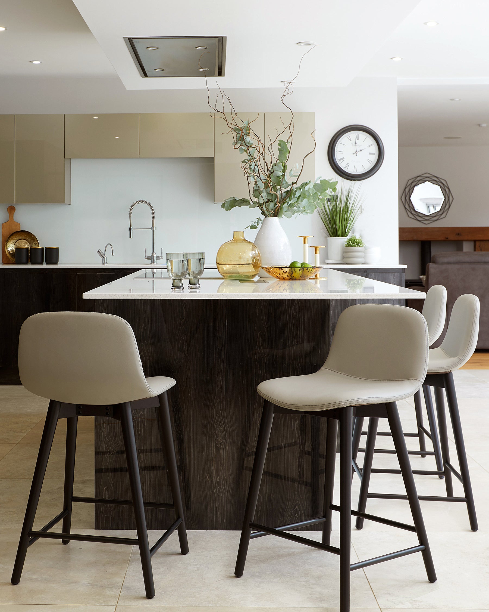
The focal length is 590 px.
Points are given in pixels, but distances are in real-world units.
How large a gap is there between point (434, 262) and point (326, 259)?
1255 millimetres

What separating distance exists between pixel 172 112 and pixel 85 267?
68.0 inches

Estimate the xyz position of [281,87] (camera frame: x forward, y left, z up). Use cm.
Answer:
(542, -34, 201)

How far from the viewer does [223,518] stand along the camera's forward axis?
7.50ft

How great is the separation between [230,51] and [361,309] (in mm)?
2613

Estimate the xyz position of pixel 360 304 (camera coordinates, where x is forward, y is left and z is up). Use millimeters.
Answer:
(2070, -408, 4)

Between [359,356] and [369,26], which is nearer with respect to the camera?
[359,356]

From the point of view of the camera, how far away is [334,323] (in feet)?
8.75

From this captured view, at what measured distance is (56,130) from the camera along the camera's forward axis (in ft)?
17.4

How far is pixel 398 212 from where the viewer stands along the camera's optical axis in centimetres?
1023

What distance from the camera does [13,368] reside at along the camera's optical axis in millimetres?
5121

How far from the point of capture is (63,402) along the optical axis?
188cm

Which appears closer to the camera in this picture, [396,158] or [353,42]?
[353,42]

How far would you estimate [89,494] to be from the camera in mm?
2650

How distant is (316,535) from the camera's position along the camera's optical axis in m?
2.25

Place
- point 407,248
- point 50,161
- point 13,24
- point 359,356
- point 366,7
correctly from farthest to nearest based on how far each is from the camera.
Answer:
point 407,248, point 50,161, point 13,24, point 366,7, point 359,356

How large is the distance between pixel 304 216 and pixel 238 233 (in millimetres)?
3084

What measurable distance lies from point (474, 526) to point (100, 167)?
15.2ft

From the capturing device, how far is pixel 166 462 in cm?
208

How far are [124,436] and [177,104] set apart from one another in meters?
4.41

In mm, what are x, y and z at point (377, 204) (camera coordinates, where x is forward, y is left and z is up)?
(5660, -1280, 977)

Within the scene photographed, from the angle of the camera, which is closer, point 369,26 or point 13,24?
point 369,26

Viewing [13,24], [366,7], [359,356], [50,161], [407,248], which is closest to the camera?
[359,356]
